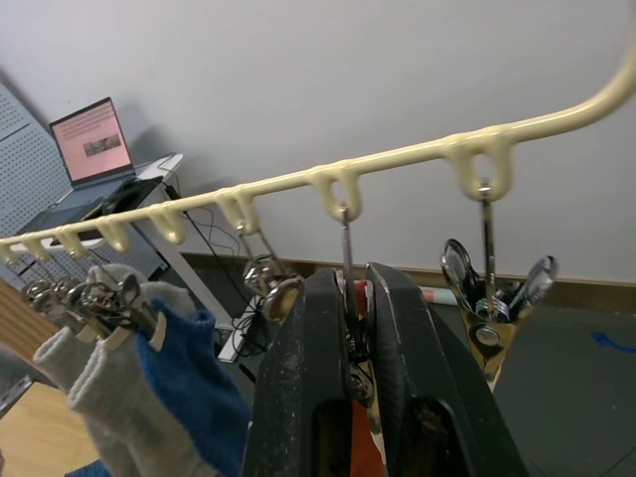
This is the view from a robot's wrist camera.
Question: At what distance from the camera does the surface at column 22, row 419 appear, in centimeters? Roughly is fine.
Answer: Around 47 cm.

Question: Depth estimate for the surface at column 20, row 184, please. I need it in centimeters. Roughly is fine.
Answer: I'd estimate 140 cm.

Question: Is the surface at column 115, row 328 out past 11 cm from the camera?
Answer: Yes.

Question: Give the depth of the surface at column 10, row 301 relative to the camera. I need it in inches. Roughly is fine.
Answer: It's about 17 in away.

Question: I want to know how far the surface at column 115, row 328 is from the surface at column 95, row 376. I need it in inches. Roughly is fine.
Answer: 1 in

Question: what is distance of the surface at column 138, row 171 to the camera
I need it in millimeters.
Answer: It's 1196 mm away.

